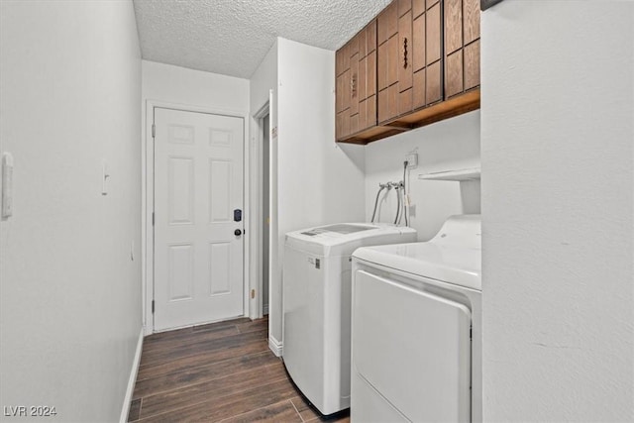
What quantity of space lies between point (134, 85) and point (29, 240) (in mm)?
2027

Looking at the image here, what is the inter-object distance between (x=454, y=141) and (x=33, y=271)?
192cm

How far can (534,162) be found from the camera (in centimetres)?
50

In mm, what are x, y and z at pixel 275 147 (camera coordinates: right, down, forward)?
(-325, -509, 2430)

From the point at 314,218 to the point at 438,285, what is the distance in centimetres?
158

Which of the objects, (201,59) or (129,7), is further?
(201,59)

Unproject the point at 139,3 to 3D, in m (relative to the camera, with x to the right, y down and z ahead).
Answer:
(-1.16, -1.36, 2.01)

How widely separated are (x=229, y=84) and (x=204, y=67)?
0.27 m

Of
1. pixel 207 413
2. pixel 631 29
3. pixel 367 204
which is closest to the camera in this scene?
pixel 631 29

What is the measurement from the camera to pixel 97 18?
1.05m

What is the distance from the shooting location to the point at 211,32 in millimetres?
2328

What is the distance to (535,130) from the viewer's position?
501mm

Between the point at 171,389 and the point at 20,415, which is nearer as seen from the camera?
the point at 20,415

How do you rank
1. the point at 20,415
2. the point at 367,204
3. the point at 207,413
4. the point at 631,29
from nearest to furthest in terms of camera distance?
the point at 631,29 < the point at 20,415 < the point at 207,413 < the point at 367,204

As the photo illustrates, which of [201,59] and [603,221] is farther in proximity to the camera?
[201,59]

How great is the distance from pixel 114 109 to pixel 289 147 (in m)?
1.23

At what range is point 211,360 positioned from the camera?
226 centimetres

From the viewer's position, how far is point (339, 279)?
1.64 metres

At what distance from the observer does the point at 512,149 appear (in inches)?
21.0

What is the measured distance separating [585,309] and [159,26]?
2.82 meters

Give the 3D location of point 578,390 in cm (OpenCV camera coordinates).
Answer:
(38, 26, 44)

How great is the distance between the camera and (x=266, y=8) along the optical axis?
2.04 metres

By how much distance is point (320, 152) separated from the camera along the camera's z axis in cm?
252
